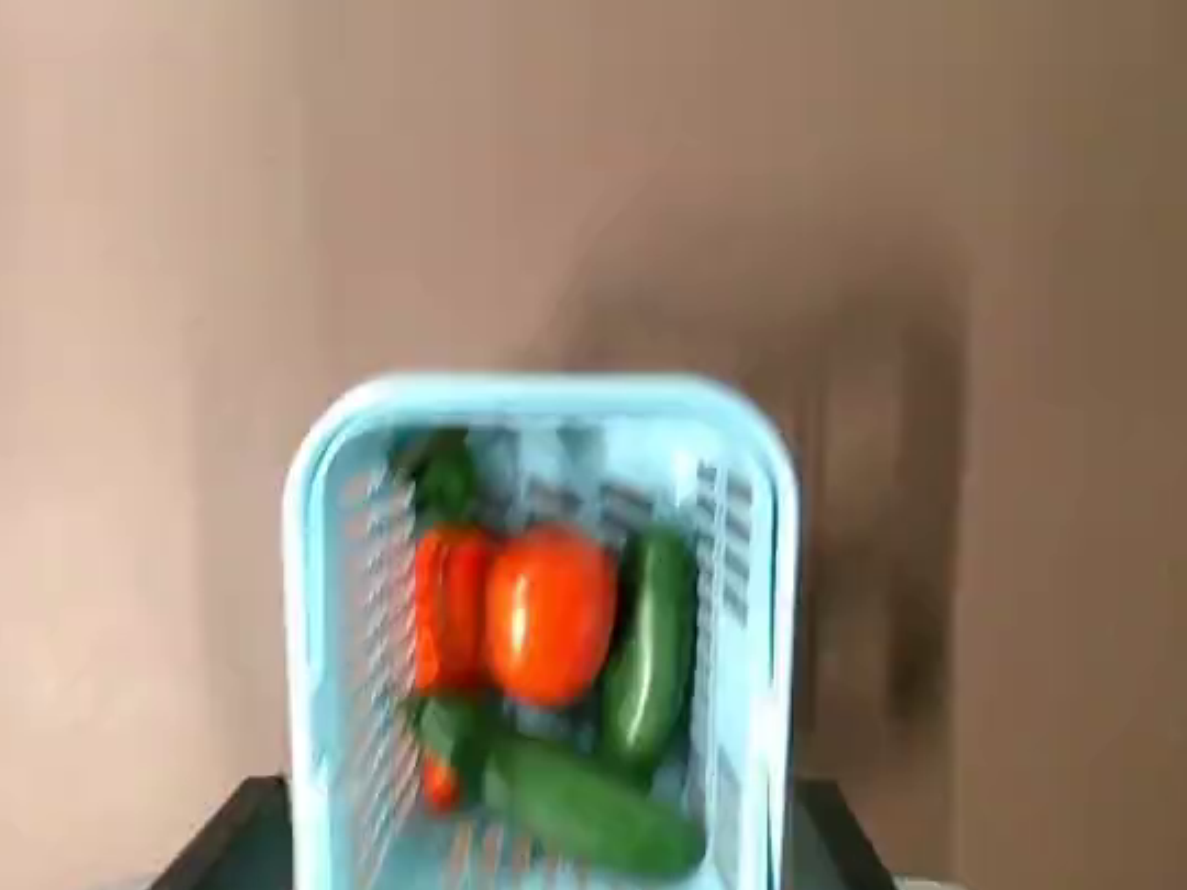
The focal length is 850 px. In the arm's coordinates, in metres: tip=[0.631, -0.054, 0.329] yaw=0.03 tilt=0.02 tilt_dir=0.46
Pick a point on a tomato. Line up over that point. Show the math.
Tomato: pixel (550, 596)
Spot straight below the gripper: (568, 537)
Offset right in the image ≈ -0.009 m
Offset up in the image ≈ -0.026 m
Image right, in the arm's axes = (cos(yaw), sin(yaw)) = (cos(0.03), sin(0.03)) = (1.000, 0.030)
Image up, in the arm's axes = (-sin(yaw), cos(yaw)) = (-0.030, 1.000)
Move = offset right * image right + offset up * image up = -0.009 * (1.000, 0.030) + (-0.026) * (-0.030, 1.000) = (-0.008, -0.026) m
New position = tip + move = (0.631, -0.054) + (-0.008, -0.026) = (0.623, -0.080) m
Length of the move = sqrt((-0.008)^2 + (-0.026)^2) = 0.027 m
Lined up to begin with (within 0.02 m)? 0.027 >= 0.02, so no
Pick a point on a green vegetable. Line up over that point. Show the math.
Green vegetable: pixel (594, 816)
Spot straight below the gripper: (568, 537)
Offset right in the image ≈ 0.011 m
Offset up in the image ≈ -0.137 m
Image right, in the arm's axes = (cos(yaw), sin(yaw)) = (cos(0.03), sin(0.03)) = (1.000, 0.030)
Image up, in the arm's axes = (-sin(yaw), cos(yaw)) = (-0.030, 1.000)
Move = offset right * image right + offset up * image up = 0.011 * (1.000, 0.030) + (-0.137) * (-0.030, 1.000) = (0.015, -0.137) m
New position = tip + move = (0.631, -0.054) + (0.015, -0.137) = (0.646, -0.191) m
Length of the move = sqrt(0.015^2 + (-0.137)^2) = 0.138 m
Lined up to begin with (within 0.02 m)? 0.138 >= 0.02, so no
